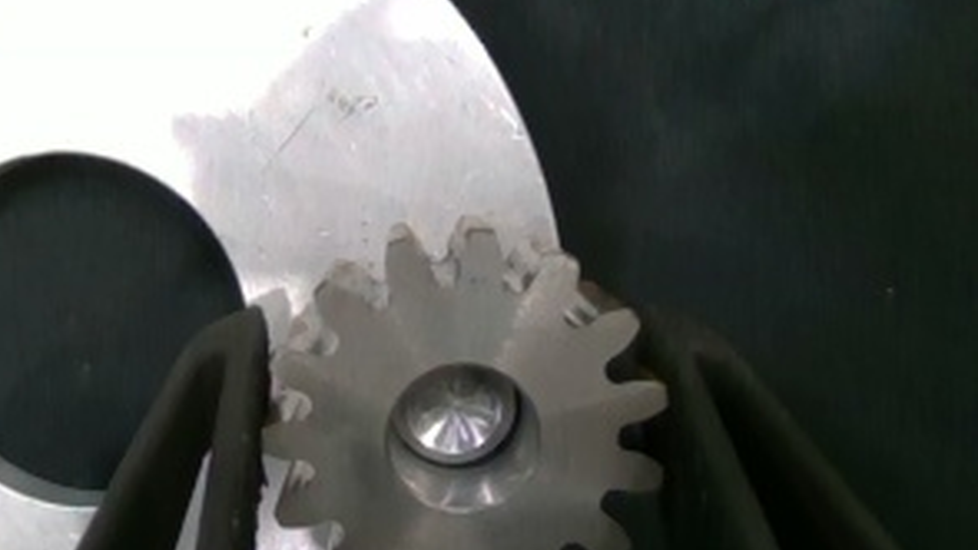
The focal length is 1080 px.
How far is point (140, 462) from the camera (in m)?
0.095
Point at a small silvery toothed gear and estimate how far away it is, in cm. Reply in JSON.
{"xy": [455, 412], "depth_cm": 11.5}
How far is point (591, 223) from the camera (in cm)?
15.1
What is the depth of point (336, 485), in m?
0.110
